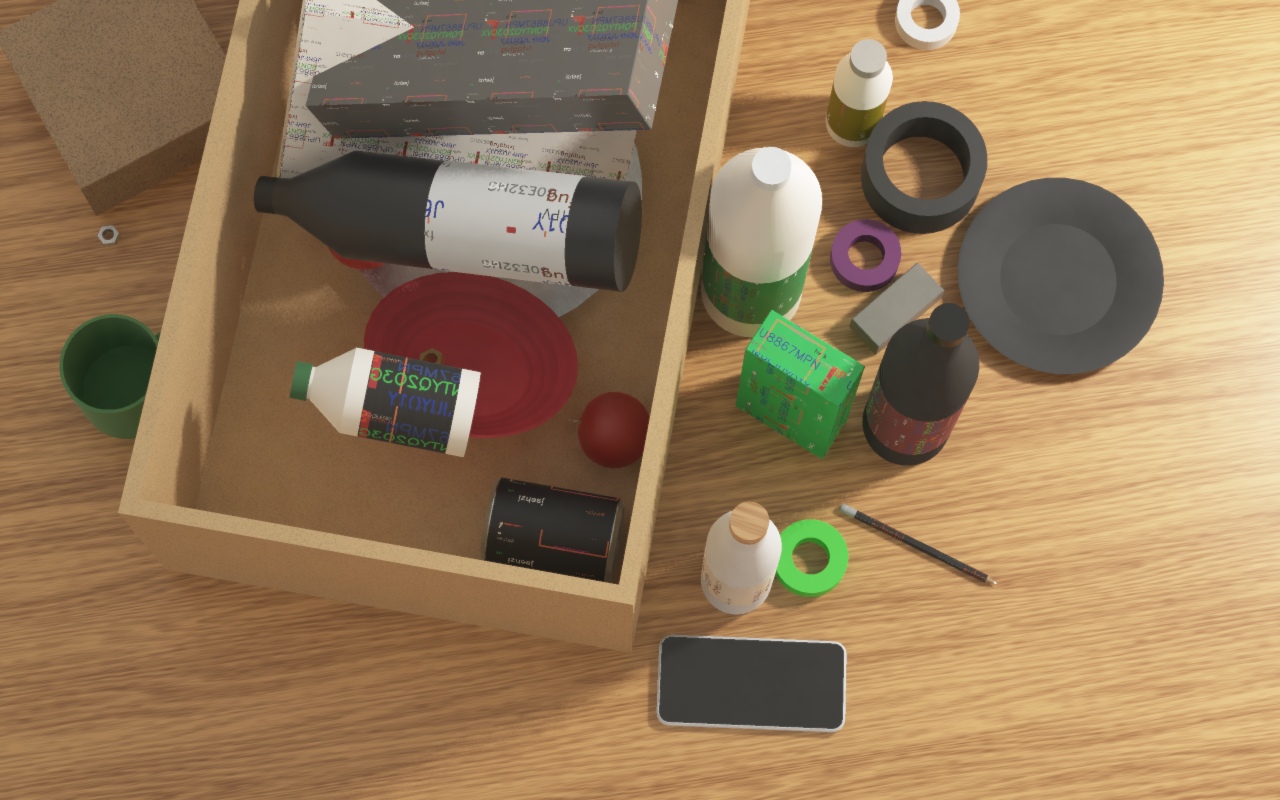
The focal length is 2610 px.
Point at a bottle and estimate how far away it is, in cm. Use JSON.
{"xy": [392, 399], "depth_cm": 205.8}
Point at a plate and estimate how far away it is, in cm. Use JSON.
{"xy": [1060, 275], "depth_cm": 227.9}
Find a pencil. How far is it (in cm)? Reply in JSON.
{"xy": [915, 543], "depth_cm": 221.3}
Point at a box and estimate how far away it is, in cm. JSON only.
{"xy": [797, 384], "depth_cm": 208.1}
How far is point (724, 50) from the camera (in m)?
2.099
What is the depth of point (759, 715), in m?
2.172
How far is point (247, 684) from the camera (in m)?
2.184
